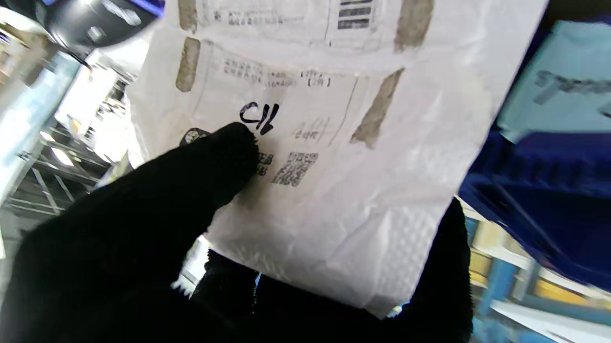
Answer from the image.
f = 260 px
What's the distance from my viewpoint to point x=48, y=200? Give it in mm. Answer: 4193 millimeters
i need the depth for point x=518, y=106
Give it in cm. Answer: 19.1 centimeters
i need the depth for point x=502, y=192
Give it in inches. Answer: 7.9 inches
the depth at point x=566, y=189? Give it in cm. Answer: 15.4 centimeters
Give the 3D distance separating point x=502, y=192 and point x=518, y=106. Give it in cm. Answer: 6.5 centimeters
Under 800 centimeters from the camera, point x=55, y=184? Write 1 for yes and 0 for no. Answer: 1
